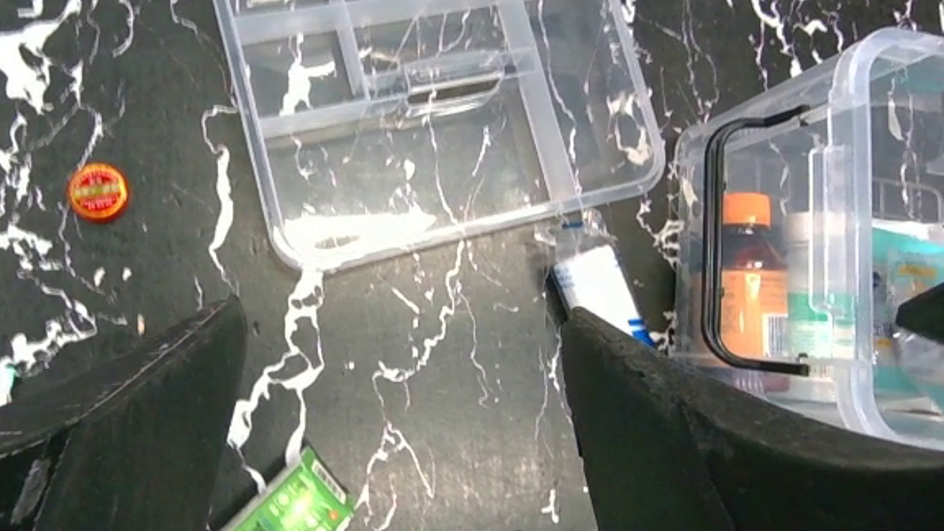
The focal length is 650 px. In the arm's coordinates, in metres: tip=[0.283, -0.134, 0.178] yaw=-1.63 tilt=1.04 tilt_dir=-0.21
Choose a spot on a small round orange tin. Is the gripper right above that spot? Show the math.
Small round orange tin: at (97, 189)
Where the gripper would land: (323, 326)
Gap right in the picture ≈ -0.103 m
Gap up in the picture ≈ 0.059 m
Picture right, in the arm's axes = (cos(yaw), sin(yaw)) = (cos(-1.63), sin(-1.63)) = (-0.059, -0.998)
Picture up, in the arm's axes = (-sin(yaw), cos(yaw)) = (0.998, -0.059)
Move = gap right × picture right + gap up × picture up = -0.103 × (-0.059, -0.998) + 0.059 × (0.998, -0.059) = (0.065, 0.099) m
New position = tip + move = (0.283, -0.134) + (0.065, 0.099) = (0.348, -0.035) m
Length of the move = √(0.065² + 0.099²) = 0.118 m
Lined up (within 0.02 m)? 0.118 ≥ 0.02, so no
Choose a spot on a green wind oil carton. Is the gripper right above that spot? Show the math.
Green wind oil carton: at (282, 528)
Where the gripper would land: (323, 326)
Gap right in the picture ≈ -0.017 m
Gap up in the picture ≈ -0.085 m
Picture right, in the arm's axes = (cos(yaw), sin(yaw)) = (cos(-1.63), sin(-1.63)) = (-0.059, -0.998)
Picture up, in the arm's axes = (-sin(yaw), cos(yaw)) = (0.998, -0.059)
Move = gap right × picture right + gap up × picture up = -0.017 × (-0.059, -0.998) + (-0.085) × (0.998, -0.059) = (-0.084, 0.022) m
New position = tip + move = (0.283, -0.134) + (-0.084, 0.022) = (0.199, -0.112) m
Length of the move = √((-0.084)² + 0.022²) = 0.087 m
Lined up (within 0.02 m)? 0.087 ≥ 0.02, so no
